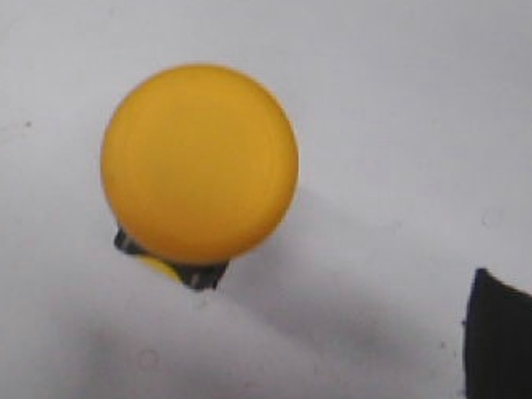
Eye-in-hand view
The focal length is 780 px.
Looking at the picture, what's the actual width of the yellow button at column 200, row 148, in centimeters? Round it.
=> approx. 4 cm
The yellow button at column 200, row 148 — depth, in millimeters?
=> approx. 150 mm
